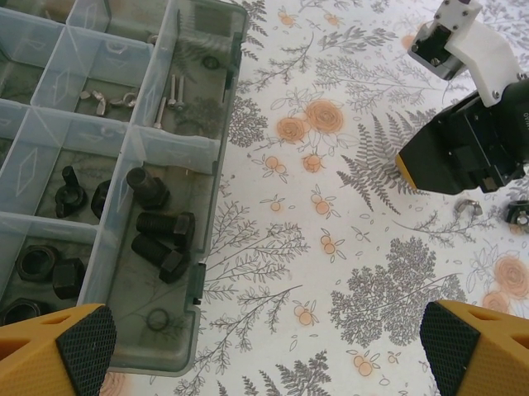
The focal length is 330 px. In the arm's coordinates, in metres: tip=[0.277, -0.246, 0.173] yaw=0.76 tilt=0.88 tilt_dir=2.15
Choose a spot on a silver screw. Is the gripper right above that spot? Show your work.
Silver screw: at (162, 106)
Going straight down, the gripper lands at: (220, 333)
Error right in the image ≈ -0.061 m
Error up in the image ≈ 0.185 m
Image right, in the arm's axes = (cos(yaw), sin(yaw)) = (cos(0.76), sin(0.76)) = (0.725, 0.689)
Image up, in the arm's axes = (-sin(yaw), cos(yaw)) = (-0.689, 0.725)
Move = error right * image right + error up * image up = -0.061 * (0.725, 0.689) + 0.185 * (-0.689, 0.725) = (-0.172, 0.092) m
Goal = tip + move = (0.277, -0.246) + (-0.172, 0.092) = (0.105, -0.154) m
Distance to move = sqrt((-0.172)^2 + 0.092^2) = 0.195 m
Lined up (within 0.02 m)? 0.195 >= 0.02, so no
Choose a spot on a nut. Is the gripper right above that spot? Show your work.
Nut: at (69, 271)
Going straight down, the gripper lands at: (220, 333)
Error right in the image ≈ -0.102 m
Error up in the image ≈ 0.036 m
Image right, in the arm's axes = (cos(yaw), sin(yaw)) = (cos(0.76), sin(0.76)) = (0.725, 0.689)
Image up, in the arm's axes = (-sin(yaw), cos(yaw)) = (-0.689, 0.725)
Move = error right * image right + error up * image up = -0.102 * (0.725, 0.689) + 0.036 * (-0.689, 0.725) = (-0.099, -0.044) m
Goal = tip + move = (0.277, -0.246) + (-0.099, -0.044) = (0.178, -0.290) m
Distance to move = sqrt((-0.099)^2 + (-0.044)^2) = 0.108 m
Lined up (within 0.02 m)? 0.108 >= 0.02, so no
